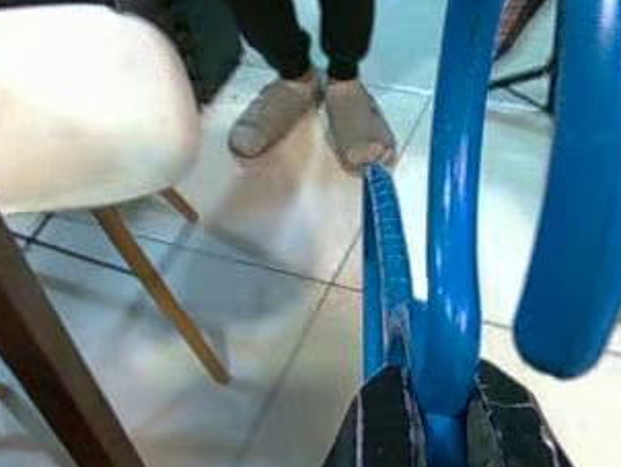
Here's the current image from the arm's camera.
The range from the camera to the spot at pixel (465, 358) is 0.09 meters.
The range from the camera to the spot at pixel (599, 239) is 0.06 meters.
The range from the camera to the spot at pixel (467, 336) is 0.09 meters.
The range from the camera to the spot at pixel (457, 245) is 0.09 meters.
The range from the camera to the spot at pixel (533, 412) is 0.08 meters.
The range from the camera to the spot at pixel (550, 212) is 0.06 meters.
